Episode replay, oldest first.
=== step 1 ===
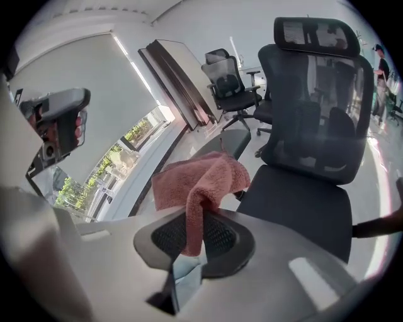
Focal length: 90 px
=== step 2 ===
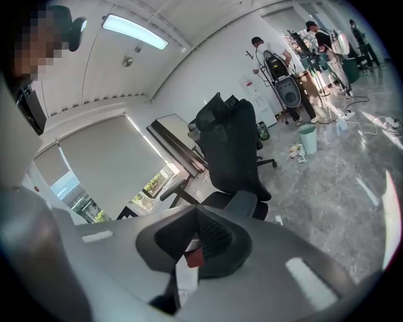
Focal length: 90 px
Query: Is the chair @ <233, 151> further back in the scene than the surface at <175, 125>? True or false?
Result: False.
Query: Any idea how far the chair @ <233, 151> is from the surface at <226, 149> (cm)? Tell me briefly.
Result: About 5.3 cm.
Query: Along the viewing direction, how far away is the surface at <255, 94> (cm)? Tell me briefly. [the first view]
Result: Somewhere near 71.4 cm.
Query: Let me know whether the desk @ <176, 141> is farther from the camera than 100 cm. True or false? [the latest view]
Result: True.
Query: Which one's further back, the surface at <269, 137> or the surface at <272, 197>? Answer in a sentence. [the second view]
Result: My answer is the surface at <269, 137>.
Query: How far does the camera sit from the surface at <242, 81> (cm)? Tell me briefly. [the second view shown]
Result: Somewhere near 179.9 cm.
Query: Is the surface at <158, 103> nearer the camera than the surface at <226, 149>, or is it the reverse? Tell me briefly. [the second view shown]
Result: The surface at <226, 149>, it seems.
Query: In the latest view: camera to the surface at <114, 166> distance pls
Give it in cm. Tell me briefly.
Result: 155.9 cm.
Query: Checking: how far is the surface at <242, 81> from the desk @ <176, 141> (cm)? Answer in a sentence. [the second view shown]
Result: The distance is about 222.3 cm.
